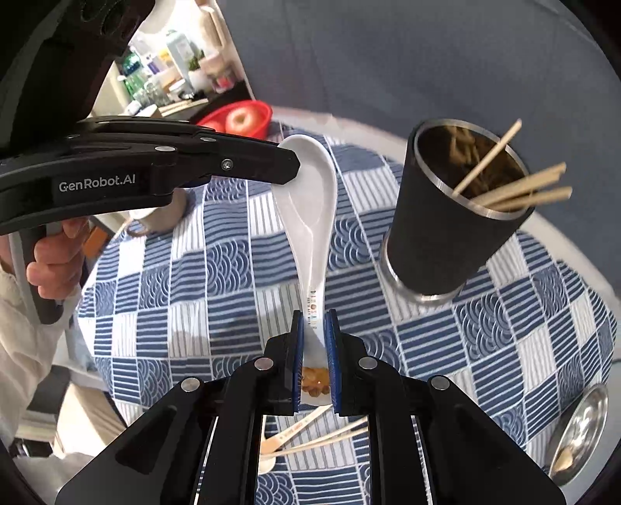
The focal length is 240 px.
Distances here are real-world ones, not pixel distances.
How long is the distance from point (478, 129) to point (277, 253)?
261 millimetres

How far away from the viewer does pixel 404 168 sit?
0.159 meters

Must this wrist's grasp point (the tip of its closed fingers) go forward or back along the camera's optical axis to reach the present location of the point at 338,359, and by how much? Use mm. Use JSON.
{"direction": "back", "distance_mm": 47}

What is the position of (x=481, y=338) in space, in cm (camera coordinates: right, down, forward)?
(19.7, 9.1, 21.0)

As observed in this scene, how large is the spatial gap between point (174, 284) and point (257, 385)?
0.301 meters

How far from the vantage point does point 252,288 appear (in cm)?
28.4

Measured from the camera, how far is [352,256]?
28.2cm

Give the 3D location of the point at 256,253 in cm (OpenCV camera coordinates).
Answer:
(-6.8, -0.7, 30.4)

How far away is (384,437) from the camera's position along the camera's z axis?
0.047 metres

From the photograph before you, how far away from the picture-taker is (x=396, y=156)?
346mm

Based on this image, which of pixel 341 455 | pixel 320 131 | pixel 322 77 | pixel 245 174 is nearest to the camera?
pixel 245 174

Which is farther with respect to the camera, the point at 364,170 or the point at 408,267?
the point at 364,170

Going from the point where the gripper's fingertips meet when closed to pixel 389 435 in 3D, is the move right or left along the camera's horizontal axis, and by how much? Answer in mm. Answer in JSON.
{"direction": "right", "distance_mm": 20}

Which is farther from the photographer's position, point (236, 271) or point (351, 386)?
point (236, 271)

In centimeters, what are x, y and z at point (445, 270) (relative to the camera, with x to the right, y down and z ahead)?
(11.4, 0.9, 17.7)

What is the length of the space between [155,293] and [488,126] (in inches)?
21.24

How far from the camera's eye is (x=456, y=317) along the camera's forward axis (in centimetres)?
22.7

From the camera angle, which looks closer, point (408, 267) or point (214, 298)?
point (408, 267)

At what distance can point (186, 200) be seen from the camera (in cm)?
35.7

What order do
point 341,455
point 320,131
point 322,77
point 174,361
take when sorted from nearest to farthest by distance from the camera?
point 341,455
point 174,361
point 322,77
point 320,131

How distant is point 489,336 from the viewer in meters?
0.208

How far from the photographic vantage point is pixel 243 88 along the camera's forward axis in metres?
0.465

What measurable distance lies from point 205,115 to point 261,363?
0.562 metres

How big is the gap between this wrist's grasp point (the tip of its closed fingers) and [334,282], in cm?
14.6

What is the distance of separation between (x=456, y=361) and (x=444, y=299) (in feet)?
0.236

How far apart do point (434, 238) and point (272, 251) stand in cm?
20.2

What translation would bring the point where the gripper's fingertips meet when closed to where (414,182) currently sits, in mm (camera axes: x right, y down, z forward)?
(69, -88, 14)
